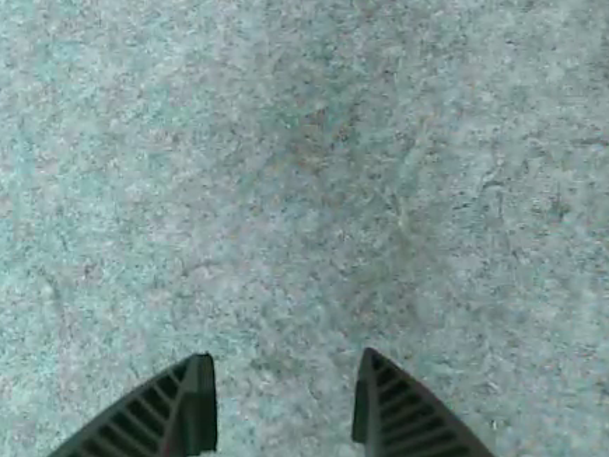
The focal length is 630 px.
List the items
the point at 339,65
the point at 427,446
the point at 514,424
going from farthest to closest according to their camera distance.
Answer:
1. the point at 339,65
2. the point at 514,424
3. the point at 427,446

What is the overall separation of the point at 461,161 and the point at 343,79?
0.069 metres

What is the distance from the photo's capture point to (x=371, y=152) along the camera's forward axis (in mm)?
307

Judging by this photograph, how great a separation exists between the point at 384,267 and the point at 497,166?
6.9cm

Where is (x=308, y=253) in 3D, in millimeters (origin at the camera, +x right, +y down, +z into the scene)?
(2, 12, 301)

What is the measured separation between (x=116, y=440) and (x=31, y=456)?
9.12 inches

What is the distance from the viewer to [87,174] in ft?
1.038

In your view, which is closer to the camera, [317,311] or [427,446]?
[427,446]

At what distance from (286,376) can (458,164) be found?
0.127 m

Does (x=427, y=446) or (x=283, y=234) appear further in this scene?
(x=283, y=234)

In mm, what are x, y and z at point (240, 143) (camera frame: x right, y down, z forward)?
(-32, -42, 313)

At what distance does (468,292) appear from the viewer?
0.293m

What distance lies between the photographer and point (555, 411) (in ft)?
0.922

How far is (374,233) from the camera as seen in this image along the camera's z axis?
0.300m

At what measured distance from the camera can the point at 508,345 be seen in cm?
28.7

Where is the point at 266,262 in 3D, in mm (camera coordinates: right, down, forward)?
(-18, 16, 302)

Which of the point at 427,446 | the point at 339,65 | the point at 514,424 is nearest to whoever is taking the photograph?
the point at 427,446

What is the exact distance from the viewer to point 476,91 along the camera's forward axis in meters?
0.308

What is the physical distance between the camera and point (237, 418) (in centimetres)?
29.0

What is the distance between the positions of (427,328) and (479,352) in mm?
24

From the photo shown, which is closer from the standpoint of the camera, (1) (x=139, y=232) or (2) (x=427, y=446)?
(2) (x=427, y=446)

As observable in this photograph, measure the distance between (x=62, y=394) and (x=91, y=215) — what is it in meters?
0.090

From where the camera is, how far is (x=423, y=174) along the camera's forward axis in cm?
30.3
